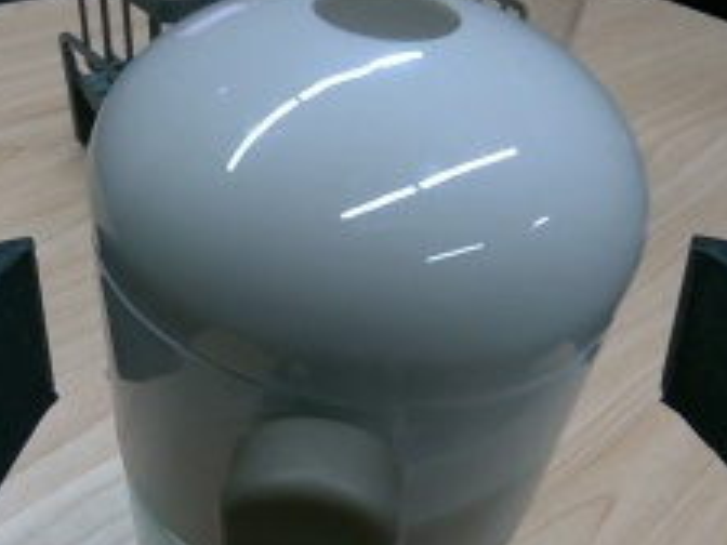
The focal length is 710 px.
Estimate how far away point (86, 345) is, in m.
0.255
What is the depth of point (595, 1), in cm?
58.5
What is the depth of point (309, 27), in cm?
6.9
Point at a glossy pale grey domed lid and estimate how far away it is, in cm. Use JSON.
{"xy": [371, 183], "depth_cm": 5.7}
